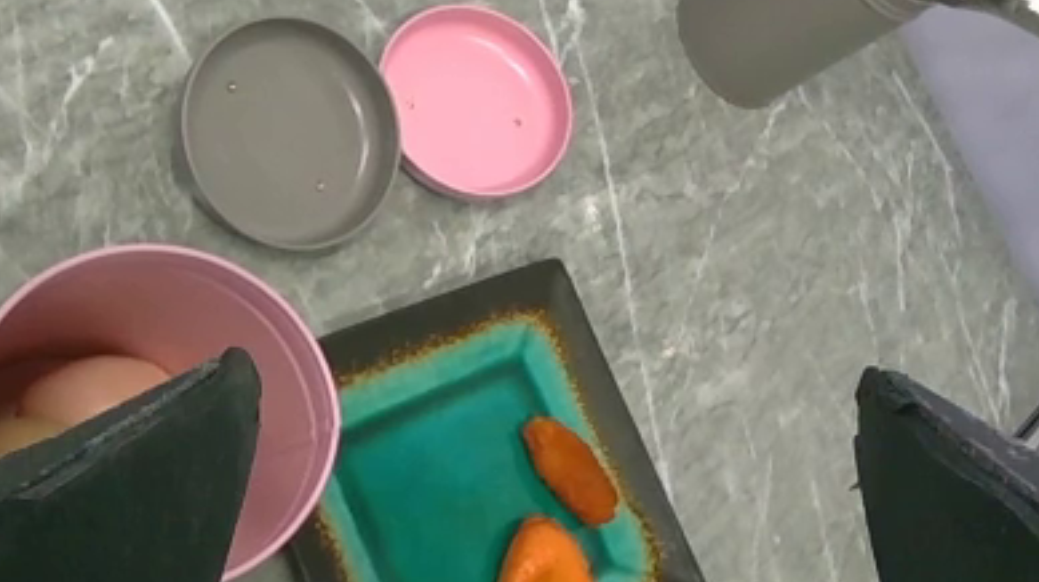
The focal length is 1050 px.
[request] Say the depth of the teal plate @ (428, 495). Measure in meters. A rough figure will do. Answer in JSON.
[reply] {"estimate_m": 0.50}
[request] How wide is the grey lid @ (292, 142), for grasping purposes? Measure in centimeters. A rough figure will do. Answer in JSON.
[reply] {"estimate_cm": 11}
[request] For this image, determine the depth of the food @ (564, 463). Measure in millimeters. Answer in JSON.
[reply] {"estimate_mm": 541}
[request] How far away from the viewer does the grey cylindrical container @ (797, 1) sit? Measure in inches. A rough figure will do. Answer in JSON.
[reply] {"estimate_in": 26}
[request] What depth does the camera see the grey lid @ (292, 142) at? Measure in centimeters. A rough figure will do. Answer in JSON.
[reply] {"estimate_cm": 52}
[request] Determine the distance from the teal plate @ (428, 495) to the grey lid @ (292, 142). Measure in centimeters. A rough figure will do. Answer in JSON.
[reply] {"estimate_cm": 19}
